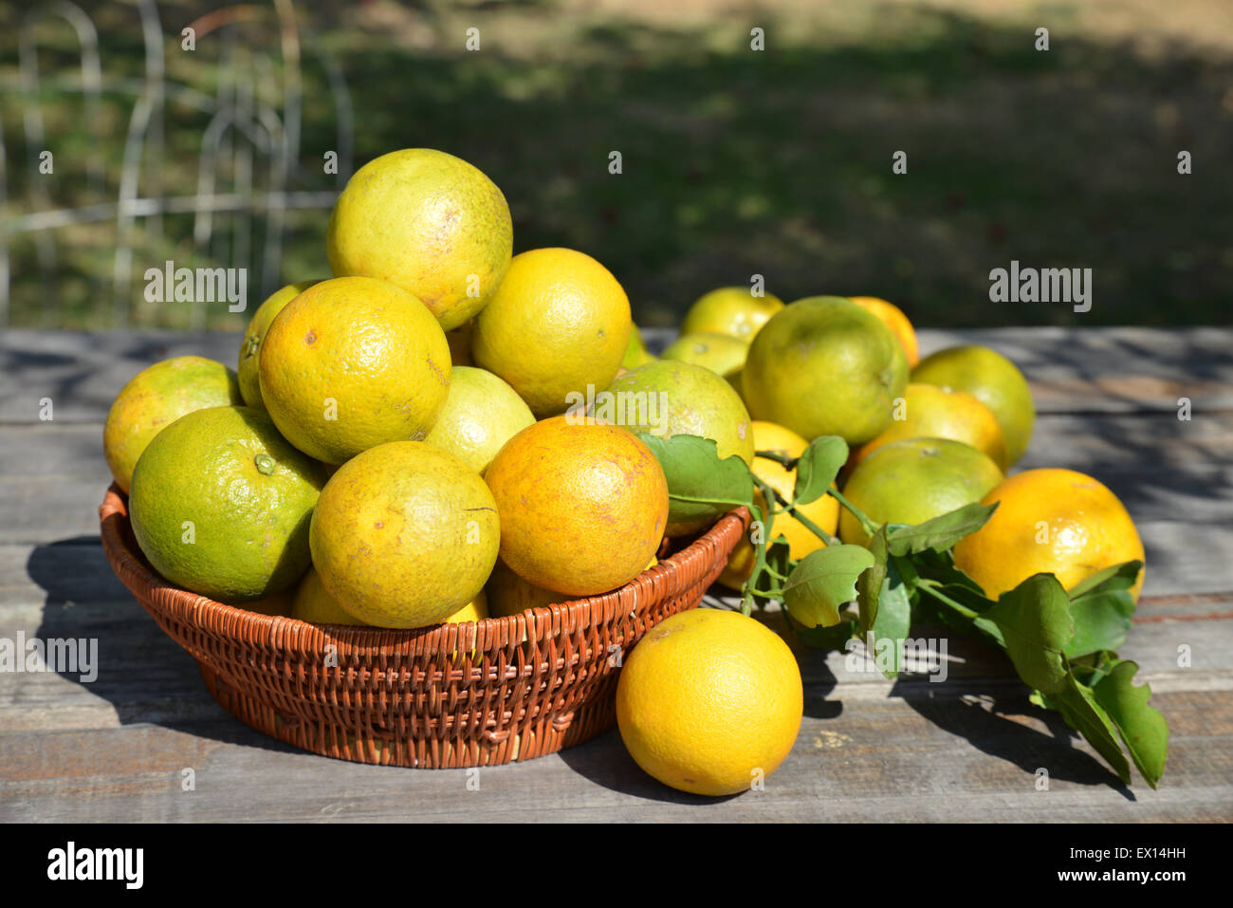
- What's the minimum gripper opening that fits around the green orange at <225, 504>?
- Best guess: 0.075 metres.
- Range to the wicker basket?
- Its depth is about 0.610 metres.
- In the real world, how long is the yellow orange at <1048, 532>?
- It's about 0.077 metres long.
- the yellow orange at <1048, 532> or the green orange at <225, 504> nearer to camera
- The green orange is nearer the lens.
- How much distance separates the camera from the leafy branch?
- Its depth is about 0.695 metres.
